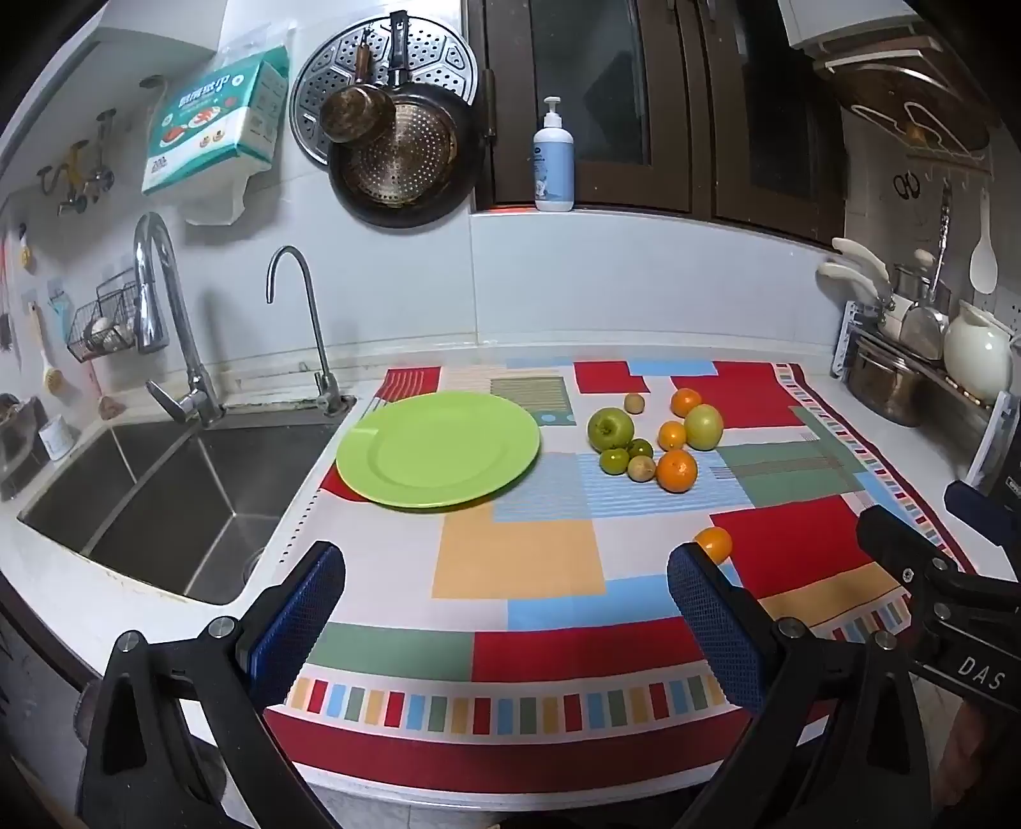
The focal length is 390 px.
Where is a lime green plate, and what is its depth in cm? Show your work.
Position in the image: (445, 447)
Edge pixels: (336, 467), (538, 432)
Apparent size = √((538 - 336)² + (467 - 432)²) = 205 px
Real size ≈ 21.8 cm
Distance from the camera = focal length · real size / apparent size = 390 · 21.8 / 205 = 41.5 cm
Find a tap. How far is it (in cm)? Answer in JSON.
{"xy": [200, 401], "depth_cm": 52.7}
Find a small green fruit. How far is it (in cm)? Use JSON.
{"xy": [614, 458], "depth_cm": 37.6}
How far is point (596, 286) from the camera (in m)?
0.565
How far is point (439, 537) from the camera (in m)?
0.320
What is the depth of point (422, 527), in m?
0.330
